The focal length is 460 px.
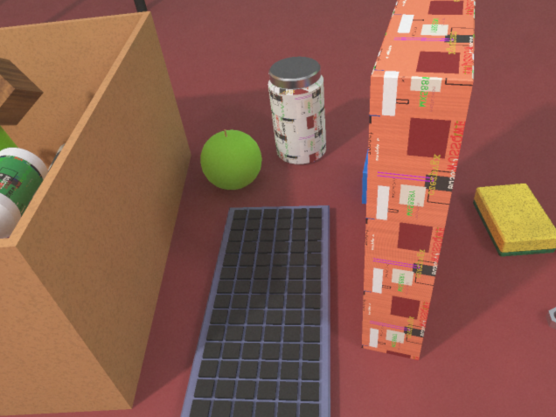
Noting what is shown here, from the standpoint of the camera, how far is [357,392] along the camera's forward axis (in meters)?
0.411

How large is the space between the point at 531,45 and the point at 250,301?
0.764m

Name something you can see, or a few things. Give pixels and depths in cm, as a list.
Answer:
- keyboard [267, 319]: 45.9 cm
- box [413, 163]: 28.4 cm
- sponge [515, 220]: 51.0 cm
- jar [298, 109]: 60.2 cm

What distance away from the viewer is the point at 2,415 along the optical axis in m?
0.430

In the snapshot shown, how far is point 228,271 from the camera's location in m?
0.510

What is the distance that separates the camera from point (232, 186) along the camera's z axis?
2.009 ft

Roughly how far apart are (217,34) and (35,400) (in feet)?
2.913

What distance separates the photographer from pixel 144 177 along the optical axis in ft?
1.652

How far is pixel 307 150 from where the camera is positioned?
2.122ft

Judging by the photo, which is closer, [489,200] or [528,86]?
[489,200]

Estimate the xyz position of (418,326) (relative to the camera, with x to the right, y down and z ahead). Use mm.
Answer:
(120, 101, 393)

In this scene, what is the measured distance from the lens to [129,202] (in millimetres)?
456

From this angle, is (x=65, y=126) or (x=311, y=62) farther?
(x=65, y=126)

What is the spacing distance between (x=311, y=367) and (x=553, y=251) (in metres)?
0.301

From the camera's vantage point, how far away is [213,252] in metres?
0.558

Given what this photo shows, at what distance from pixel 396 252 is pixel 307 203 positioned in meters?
0.273

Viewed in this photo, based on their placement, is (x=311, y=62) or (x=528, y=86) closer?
(x=311, y=62)

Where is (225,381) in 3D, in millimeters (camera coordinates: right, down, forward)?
(-47, 156, 414)
